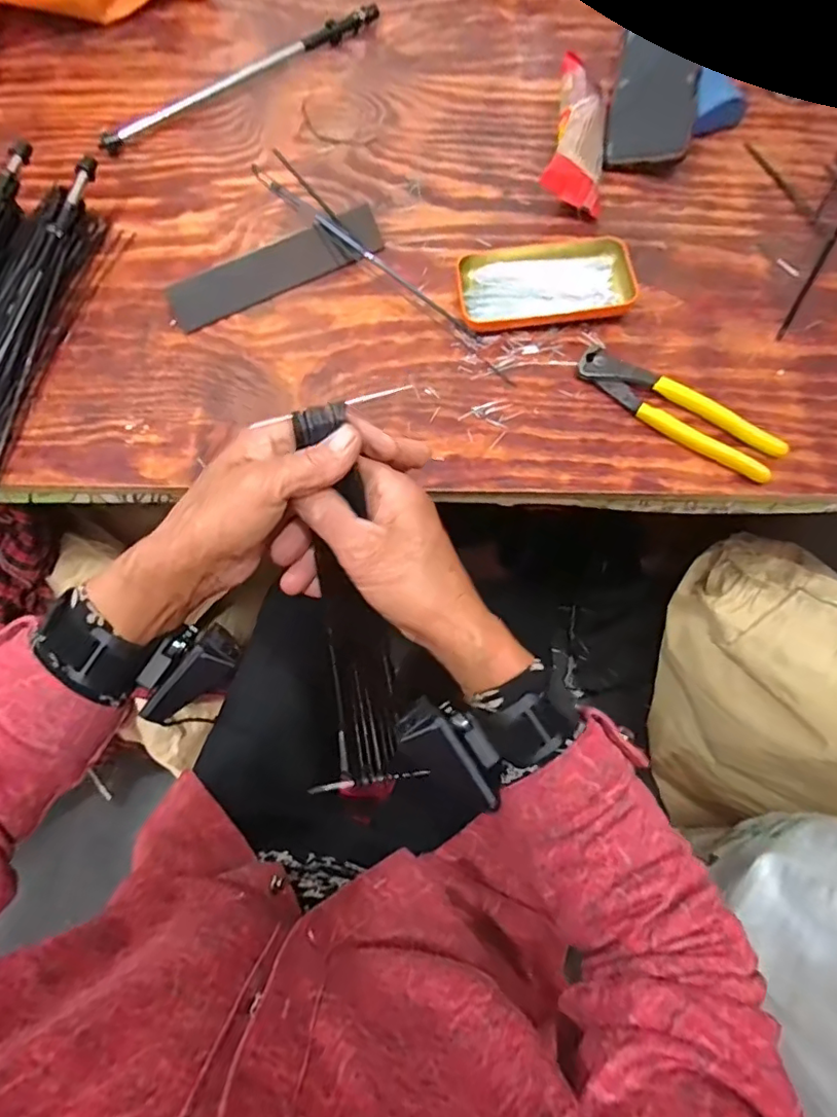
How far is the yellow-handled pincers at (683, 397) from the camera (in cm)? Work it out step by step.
Edge pixels: (577, 366), (771, 473)
Real size ≈ 17.1 cm
Size in pixels = √((771 - 577)² + (473 - 366)²) = 222 px
Focal length ≈ 580 px
Depth = focal length · real size / size in pixels = 580 · 17.1 / 222 = 44.7 cm
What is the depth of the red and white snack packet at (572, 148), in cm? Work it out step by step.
Edge pixels: (578, 57), (568, 206)
Real size ≈ 13.6 cm
Size in pixels = √((578 - 568)² + (206 - 57)²) = 149 px
Depth = focal length · real size / size in pixels = 580 · 13.6 / 149 = 52.9 cm
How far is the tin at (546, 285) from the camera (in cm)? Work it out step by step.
Edge pixels: (457, 296), (634, 273)
Real size ≈ 15.2 cm
Size in pixels = √((634 - 457)² + (296 - 273)²) = 178 px
Depth = focal length · real size / size in pixels = 580 · 15.2 / 178 = 49.5 cm
